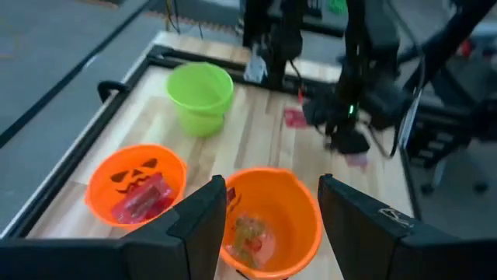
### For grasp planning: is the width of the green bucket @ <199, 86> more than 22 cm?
no

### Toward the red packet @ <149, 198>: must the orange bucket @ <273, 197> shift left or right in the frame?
left

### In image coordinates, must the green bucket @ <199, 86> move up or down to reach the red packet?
down

